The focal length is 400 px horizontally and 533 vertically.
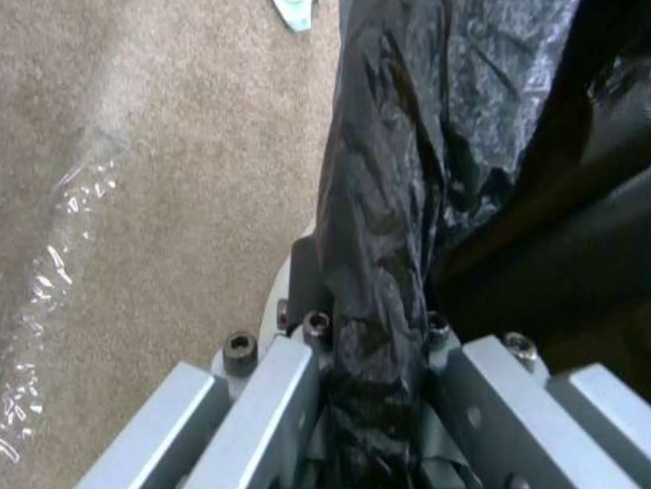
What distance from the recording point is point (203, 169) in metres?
0.38

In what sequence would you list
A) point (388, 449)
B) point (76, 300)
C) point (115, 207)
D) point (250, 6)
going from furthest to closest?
point (250, 6) → point (115, 207) → point (76, 300) → point (388, 449)

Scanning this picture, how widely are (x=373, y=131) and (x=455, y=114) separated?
0.02 meters

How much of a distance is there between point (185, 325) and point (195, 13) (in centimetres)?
25.1

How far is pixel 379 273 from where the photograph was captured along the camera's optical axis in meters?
0.09

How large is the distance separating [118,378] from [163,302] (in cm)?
5.7

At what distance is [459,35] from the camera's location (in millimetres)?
99

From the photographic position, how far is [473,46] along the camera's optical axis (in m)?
0.10

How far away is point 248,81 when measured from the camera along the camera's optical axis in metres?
0.43

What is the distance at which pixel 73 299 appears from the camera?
0.30 meters

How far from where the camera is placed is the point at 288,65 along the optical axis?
0.46m

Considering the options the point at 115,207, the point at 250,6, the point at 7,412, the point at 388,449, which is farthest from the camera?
the point at 250,6

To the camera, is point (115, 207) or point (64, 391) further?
point (115, 207)

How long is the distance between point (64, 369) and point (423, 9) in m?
0.32

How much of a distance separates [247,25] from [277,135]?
0.11 metres

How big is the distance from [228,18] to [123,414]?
12.64 inches

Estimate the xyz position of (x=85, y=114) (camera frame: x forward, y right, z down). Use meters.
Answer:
(0.338, -0.212, -0.086)

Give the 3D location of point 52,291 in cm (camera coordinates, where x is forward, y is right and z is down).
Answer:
(29.8, -21.2, 2.8)

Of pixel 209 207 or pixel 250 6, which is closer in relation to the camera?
pixel 209 207

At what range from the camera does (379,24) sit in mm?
99

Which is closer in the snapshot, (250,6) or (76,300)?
(76,300)

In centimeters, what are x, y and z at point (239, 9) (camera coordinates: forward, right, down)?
(44.4, -9.8, -20.3)

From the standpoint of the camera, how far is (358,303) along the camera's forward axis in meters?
0.09
